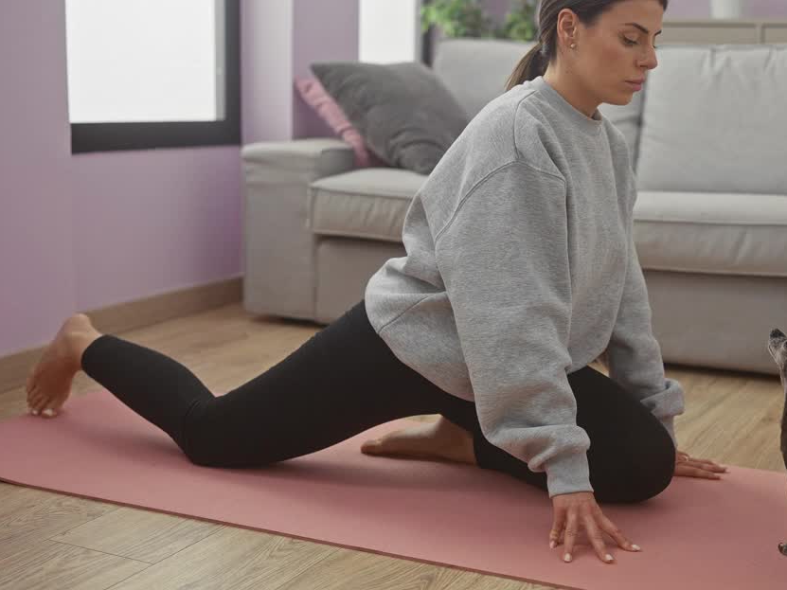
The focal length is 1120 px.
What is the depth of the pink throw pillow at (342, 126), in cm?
365.0
